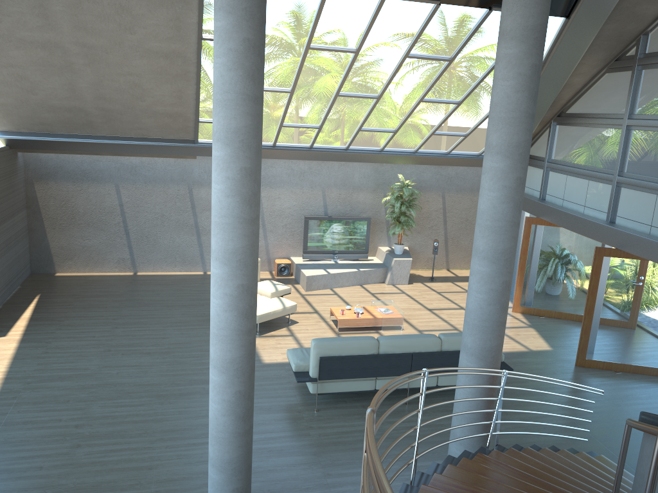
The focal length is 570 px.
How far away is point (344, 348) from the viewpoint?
7.24 metres

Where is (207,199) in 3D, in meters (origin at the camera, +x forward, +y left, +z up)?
(12.69, 2.70, 1.04)

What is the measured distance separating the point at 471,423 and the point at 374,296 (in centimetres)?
719

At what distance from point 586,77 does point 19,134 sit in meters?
10.1

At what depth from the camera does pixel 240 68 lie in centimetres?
411

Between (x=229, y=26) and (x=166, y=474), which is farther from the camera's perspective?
(x=166, y=474)

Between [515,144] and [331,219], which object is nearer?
[515,144]

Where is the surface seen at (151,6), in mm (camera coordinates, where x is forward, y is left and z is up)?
(7335, 2287, 3089)

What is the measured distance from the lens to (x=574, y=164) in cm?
1033

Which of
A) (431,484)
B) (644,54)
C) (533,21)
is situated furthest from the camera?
(644,54)

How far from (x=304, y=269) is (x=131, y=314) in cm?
383

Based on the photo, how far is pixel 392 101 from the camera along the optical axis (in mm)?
10064

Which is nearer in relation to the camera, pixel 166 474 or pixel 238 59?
pixel 238 59

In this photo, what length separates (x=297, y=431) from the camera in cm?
682

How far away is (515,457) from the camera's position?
17.1 ft

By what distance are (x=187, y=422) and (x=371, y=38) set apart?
5.78 meters

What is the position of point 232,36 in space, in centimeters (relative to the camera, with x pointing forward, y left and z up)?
(405, 68, 150)

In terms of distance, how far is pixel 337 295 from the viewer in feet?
39.2

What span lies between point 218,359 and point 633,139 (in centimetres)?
738

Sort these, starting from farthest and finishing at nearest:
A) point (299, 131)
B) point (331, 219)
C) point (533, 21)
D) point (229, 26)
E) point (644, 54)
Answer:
point (331, 219), point (299, 131), point (644, 54), point (533, 21), point (229, 26)

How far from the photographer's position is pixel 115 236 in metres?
12.4

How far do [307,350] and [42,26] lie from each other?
220 inches

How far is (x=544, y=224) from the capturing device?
11.1 m
